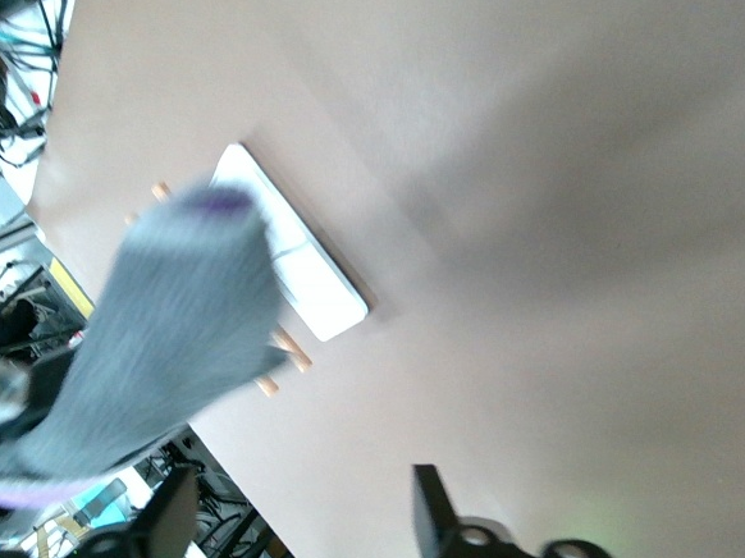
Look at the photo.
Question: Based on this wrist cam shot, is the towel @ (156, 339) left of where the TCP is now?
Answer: Yes.

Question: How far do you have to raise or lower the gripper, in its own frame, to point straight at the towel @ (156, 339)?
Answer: Moving 4.4 cm up aligns it.

